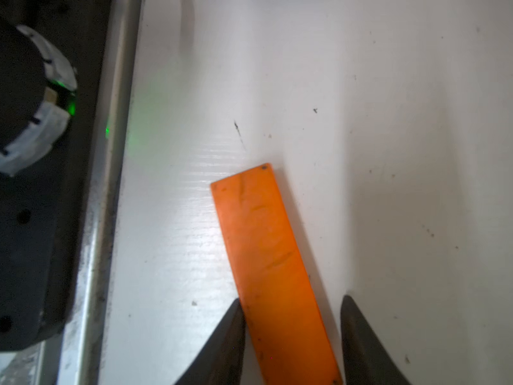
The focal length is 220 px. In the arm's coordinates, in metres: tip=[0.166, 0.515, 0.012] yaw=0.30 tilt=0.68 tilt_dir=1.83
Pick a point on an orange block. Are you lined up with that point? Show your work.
Orange block: at (267, 260)
Spot straight below the gripper: (287, 312)
Gap right in the picture ≈ -0.008 m
Gap up in the picture ≈ 0.021 m
Picture right, in the arm's axes = (cos(yaw), sin(yaw)) = (cos(0.30), sin(0.30)) = (0.955, 0.296)
Picture up, in the arm's axes = (-sin(yaw), cos(yaw)) = (-0.296, 0.955)
Move = gap right × picture right + gap up × picture up = -0.008 × (0.955, 0.296) + 0.021 × (-0.296, 0.955) = (-0.014, 0.018) m
Target = tip + move = (0.166, 0.515) + (-0.014, 0.018) = (0.152, 0.533) m
Length of the move = √((-0.014)² + 0.018²) = 0.023 m
Lined up (within 0.02 m)? 0.023 ≥ 0.02, so no
